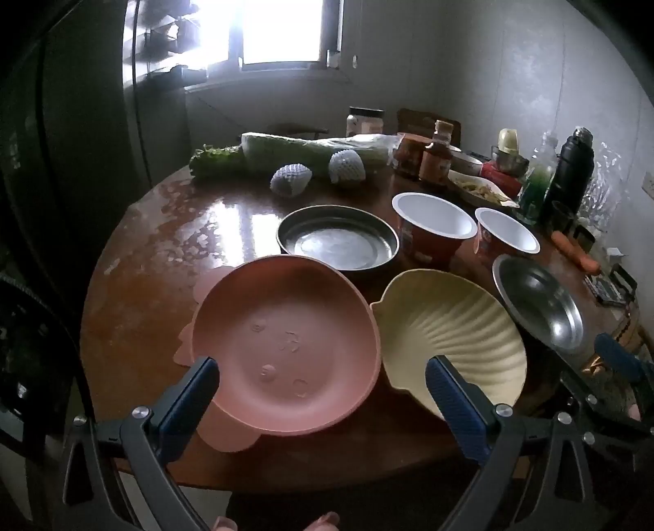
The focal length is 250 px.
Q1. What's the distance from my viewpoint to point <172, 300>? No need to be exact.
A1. 22 cm

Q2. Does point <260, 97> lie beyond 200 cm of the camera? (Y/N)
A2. N

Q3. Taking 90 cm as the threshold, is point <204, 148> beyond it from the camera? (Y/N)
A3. N

